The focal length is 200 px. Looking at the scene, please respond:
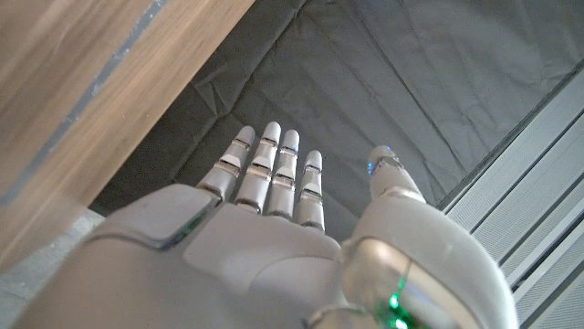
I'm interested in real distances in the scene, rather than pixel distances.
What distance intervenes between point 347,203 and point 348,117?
25.8 cm

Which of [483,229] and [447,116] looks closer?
[447,116]

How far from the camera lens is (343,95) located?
57.3cm

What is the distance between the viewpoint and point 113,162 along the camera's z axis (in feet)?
1.412

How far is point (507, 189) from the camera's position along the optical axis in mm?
752

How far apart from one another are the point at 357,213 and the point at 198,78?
59.7 centimetres

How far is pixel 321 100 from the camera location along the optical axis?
56.7cm

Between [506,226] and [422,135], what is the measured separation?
519 mm

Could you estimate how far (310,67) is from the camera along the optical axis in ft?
1.763

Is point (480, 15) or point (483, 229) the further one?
point (483, 229)

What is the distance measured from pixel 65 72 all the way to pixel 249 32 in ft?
1.274

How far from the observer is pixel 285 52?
1.693ft

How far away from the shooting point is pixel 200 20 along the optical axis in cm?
32.8

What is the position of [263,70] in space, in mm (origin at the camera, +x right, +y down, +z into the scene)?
(-84, -238, 519)

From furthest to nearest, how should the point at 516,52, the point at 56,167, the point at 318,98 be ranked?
the point at 516,52 > the point at 318,98 > the point at 56,167

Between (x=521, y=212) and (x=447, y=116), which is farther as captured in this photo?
(x=521, y=212)

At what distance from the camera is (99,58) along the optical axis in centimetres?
21.1

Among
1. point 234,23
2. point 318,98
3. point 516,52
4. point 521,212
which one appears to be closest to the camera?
point 234,23

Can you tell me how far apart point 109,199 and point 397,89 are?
2.739 ft

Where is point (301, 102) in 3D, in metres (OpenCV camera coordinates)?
(0.016, -0.175, 0.559)

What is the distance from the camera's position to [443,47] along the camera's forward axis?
1.911 ft

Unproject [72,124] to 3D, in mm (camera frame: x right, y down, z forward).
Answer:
(-271, -53, 247)

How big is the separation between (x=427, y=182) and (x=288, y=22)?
64.2cm
